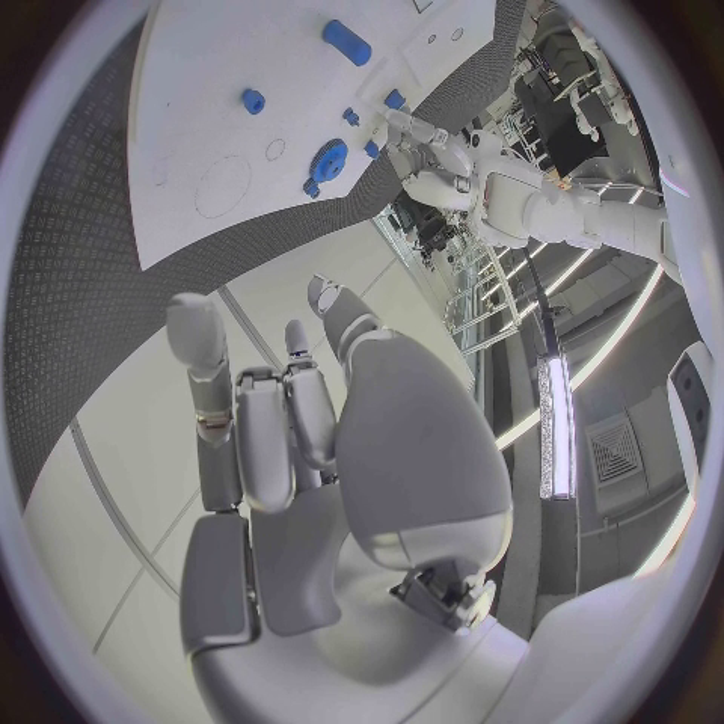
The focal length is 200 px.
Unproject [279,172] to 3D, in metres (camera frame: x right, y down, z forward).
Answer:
(-0.094, -0.189, 0.200)

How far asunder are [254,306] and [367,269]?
773mm

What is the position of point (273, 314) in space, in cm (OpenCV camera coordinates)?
(-44.9, -21.2, 105.4)

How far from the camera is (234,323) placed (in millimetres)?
932

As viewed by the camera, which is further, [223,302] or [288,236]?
[223,302]

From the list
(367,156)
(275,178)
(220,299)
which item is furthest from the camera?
(220,299)

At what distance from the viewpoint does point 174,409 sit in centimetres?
83.0

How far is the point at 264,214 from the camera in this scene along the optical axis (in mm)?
252

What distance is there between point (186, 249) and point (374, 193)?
519mm

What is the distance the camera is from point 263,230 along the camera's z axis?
28.2 cm

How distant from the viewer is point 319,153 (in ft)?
0.708

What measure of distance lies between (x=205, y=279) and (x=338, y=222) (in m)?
0.397

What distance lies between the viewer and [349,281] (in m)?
1.279

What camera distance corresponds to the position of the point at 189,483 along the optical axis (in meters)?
0.818

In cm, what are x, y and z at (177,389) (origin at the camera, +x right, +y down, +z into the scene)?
(-96.9, 11.9, 85.2)

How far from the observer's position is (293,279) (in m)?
1.131

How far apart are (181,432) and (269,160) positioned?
3.870ft

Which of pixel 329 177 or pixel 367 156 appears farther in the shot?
pixel 367 156

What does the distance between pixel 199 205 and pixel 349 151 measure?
0.236 m

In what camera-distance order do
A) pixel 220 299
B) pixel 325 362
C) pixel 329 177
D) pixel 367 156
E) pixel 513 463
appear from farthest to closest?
pixel 513 463 → pixel 325 362 → pixel 220 299 → pixel 367 156 → pixel 329 177

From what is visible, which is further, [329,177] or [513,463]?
[513,463]

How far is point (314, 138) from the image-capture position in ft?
0.614

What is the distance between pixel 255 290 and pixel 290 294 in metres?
0.200
